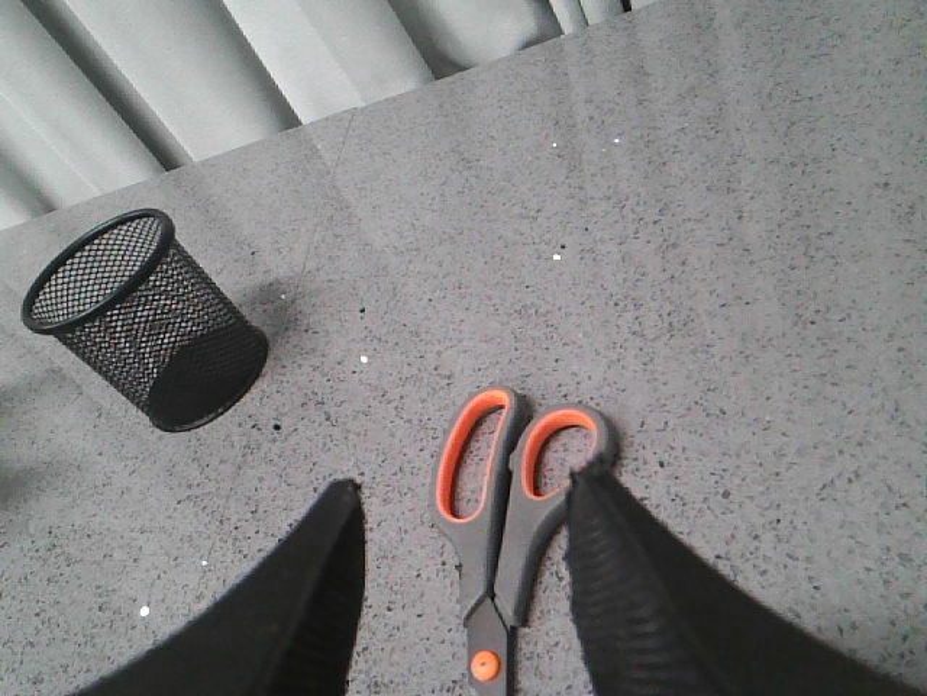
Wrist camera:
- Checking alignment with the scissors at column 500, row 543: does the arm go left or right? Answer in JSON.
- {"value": "right"}
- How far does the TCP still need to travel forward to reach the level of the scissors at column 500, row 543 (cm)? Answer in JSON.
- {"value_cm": 13.4}
